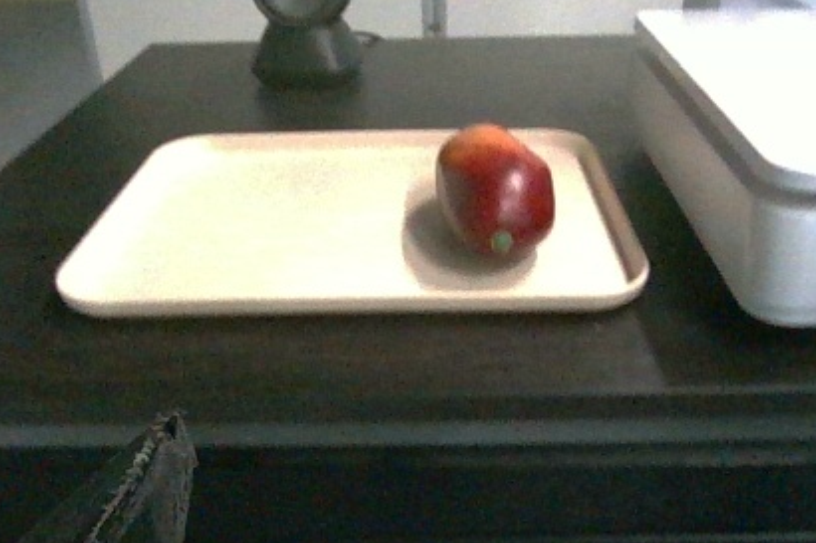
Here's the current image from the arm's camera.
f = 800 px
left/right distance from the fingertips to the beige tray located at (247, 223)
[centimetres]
The lateral offset of the beige tray located at (247, 223) from the gripper fingertips is 12.3 centimetres left.
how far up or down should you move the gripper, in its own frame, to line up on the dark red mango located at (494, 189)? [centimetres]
The gripper's vertical error to the dark red mango located at (494, 189), expressed in its own frame, is 10.1 centimetres down.
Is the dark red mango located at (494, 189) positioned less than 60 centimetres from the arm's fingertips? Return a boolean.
true
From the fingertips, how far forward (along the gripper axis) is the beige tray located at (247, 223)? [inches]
Along the gripper's pointing direction, the beige tray located at (247, 223) lies ahead of the fingertips by 13.8 inches.
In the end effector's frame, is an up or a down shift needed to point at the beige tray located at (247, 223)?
For pointing at the beige tray located at (247, 223), the required vertical shift in the end effector's frame is down.
